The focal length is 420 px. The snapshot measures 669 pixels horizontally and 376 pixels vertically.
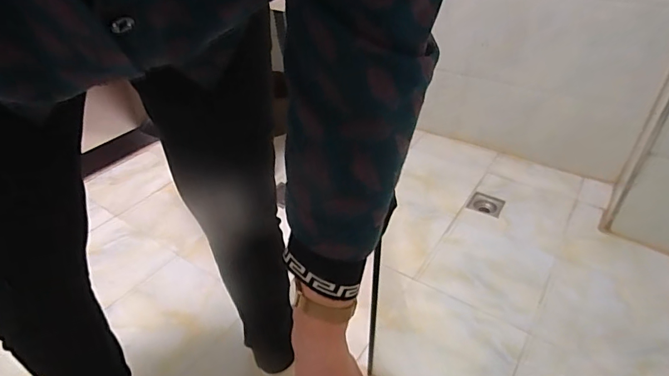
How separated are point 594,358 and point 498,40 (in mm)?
994

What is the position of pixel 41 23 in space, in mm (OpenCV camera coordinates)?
(-133, -75, 191)

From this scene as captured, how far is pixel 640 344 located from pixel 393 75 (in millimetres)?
859

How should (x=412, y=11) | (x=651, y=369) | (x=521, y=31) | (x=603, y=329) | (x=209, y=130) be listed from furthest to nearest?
1. (x=521, y=31)
2. (x=603, y=329)
3. (x=651, y=369)
4. (x=209, y=130)
5. (x=412, y=11)

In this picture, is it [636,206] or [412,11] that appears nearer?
[412,11]

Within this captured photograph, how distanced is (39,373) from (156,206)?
0.672 metres

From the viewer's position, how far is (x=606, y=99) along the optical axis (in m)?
1.173

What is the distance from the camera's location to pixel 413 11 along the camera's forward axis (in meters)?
0.251

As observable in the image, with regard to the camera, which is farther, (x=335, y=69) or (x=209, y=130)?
(x=209, y=130)

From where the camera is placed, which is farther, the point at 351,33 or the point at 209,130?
the point at 209,130

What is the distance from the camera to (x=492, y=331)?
885 millimetres

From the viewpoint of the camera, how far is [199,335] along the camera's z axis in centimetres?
91.1

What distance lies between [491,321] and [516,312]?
2.48 inches

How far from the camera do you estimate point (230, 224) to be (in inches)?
24.75

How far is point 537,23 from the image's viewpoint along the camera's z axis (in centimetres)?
128.5

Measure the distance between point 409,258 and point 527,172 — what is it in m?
0.505

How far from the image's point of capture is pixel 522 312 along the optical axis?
912 millimetres

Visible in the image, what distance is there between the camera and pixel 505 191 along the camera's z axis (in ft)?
4.037

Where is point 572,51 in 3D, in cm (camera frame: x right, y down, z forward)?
(69.9, -40.0, 123.2)

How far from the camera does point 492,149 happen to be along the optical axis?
1.428 m

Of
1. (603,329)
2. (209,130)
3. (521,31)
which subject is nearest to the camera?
(209,130)

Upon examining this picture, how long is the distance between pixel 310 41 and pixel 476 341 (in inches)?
30.49

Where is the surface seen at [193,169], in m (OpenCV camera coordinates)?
(-0.197, -0.026, 0.587)
